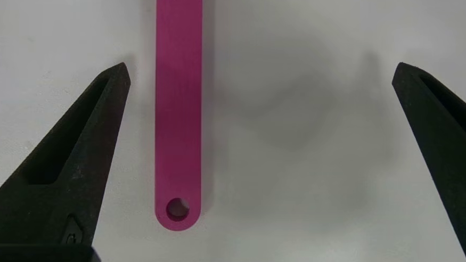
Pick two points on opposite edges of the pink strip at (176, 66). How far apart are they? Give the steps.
Actual size: about 1.8 cm
Endpoints: (156, 66), (201, 66)
Size in pixels = 201 - 156 = 45 px
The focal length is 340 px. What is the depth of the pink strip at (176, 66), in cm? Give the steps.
Distance from the camera = focal length * actual size / size in pixels = 340 * 1.8 / 45 = 13.6 cm
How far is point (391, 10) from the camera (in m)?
0.148
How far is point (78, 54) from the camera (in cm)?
13.9
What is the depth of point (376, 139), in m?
0.145
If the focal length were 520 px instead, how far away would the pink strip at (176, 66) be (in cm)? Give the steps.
Distance from the camera = focal length * actual size / size in pixels = 520 * 1.8 / 45 = 20.8 cm
